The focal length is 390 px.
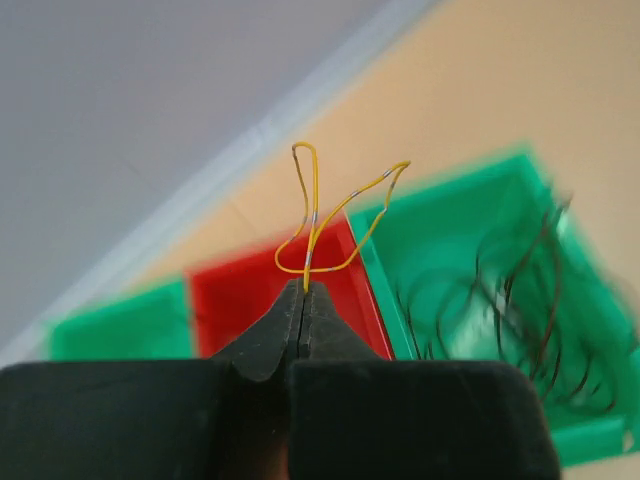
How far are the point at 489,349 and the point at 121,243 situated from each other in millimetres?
329

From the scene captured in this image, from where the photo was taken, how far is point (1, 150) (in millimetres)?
268

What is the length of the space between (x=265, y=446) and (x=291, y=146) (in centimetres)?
31.1

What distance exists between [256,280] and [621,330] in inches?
8.57

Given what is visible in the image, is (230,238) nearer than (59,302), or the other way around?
(230,238)

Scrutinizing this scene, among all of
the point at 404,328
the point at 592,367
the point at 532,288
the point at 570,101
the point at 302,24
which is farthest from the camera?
the point at 302,24

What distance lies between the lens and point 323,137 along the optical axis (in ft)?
1.120

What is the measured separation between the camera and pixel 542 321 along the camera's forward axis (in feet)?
0.818

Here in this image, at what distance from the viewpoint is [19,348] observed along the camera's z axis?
359 mm

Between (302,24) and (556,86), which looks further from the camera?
(302,24)

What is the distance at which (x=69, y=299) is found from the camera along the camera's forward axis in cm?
36.3

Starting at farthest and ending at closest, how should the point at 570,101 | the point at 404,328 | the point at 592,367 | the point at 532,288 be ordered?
the point at 570,101
the point at 532,288
the point at 592,367
the point at 404,328

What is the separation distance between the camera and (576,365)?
23.7cm

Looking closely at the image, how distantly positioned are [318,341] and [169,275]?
0.285 m

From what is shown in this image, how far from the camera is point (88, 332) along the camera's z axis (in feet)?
0.924

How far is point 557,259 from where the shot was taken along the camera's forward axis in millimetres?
231

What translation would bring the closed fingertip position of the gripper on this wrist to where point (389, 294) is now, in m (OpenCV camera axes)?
(0.041, 0.010, 0.058)

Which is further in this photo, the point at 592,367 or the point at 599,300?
the point at 592,367

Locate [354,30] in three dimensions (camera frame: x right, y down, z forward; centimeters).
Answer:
(3.0, -20.5, 37.1)

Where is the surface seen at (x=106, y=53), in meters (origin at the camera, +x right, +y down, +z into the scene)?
(-0.151, -0.134, 0.270)

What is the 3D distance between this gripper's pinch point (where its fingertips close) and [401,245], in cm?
15.1

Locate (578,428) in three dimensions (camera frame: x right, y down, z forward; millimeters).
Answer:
(130, 93, 196)

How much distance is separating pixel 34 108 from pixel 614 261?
401 mm

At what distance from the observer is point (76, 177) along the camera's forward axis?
31.9cm

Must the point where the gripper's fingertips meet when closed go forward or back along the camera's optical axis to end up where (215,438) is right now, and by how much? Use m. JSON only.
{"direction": "back", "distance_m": 0.112}

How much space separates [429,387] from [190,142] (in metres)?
0.381

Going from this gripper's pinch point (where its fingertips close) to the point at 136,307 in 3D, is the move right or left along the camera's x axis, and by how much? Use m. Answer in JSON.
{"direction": "left", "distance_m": 0.117}
